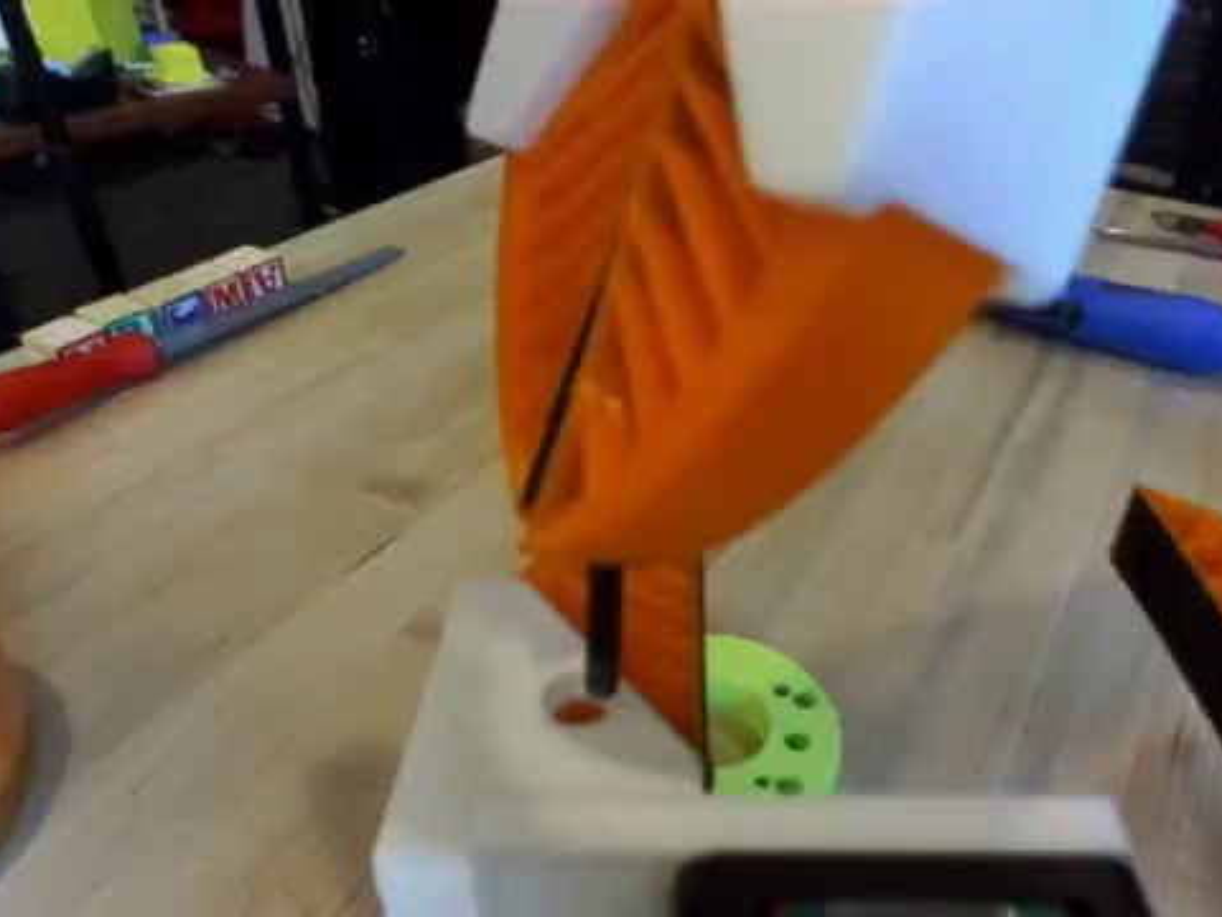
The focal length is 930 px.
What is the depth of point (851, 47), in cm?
8.4
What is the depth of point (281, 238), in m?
2.76
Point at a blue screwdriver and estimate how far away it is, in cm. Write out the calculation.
Position in the image: (1179, 332)
Opposite edges: (1138, 360), (1152, 290)
Span in pixels = √((1152 − 1138)² + (360 − 290)²) = 71 px
Actual span ≈ 4.4 cm
Distance from the camera = focal length × actual span / span in pixels = 930 × 4.4 / 71 = 57.6 cm
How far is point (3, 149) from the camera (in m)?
1.21
